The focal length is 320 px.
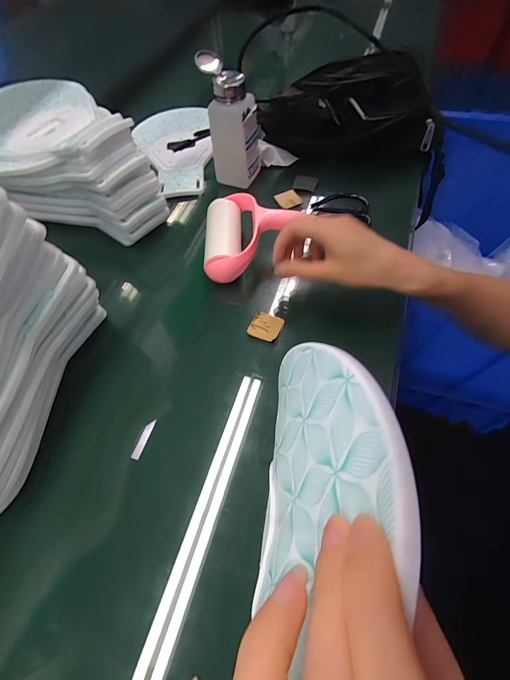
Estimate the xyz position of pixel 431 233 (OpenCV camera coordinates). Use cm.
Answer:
(43.0, -25.9, 77.1)

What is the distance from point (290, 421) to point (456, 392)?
0.673m

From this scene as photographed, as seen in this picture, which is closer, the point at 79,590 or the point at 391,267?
the point at 391,267

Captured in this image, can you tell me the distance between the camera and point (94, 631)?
2.720 ft

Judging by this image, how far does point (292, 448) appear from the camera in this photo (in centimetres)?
16.6

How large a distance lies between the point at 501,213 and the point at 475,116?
308mm

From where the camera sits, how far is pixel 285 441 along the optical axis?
0.580 feet

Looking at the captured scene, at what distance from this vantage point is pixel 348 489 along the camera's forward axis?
115mm

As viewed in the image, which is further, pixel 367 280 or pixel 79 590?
pixel 79 590

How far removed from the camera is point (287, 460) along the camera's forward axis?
16.7 centimetres

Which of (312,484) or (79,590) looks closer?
(312,484)

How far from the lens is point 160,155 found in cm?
52.7

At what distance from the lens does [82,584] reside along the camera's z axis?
0.853 metres

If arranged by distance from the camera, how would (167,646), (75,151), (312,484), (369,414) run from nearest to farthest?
(369,414) < (312,484) < (75,151) < (167,646)

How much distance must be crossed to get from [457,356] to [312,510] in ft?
1.988

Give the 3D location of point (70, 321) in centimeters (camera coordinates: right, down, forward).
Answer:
(-16.9, -1.7, 28.9)

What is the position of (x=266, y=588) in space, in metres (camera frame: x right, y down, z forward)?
(0.005, 0.114, 0.146)

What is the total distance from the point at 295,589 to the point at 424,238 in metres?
0.831

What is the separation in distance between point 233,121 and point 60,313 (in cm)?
31.2

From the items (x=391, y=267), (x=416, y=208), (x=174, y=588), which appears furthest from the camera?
(x=174, y=588)

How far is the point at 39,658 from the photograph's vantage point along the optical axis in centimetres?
74.5

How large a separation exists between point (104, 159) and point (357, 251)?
279 millimetres

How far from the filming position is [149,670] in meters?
0.771
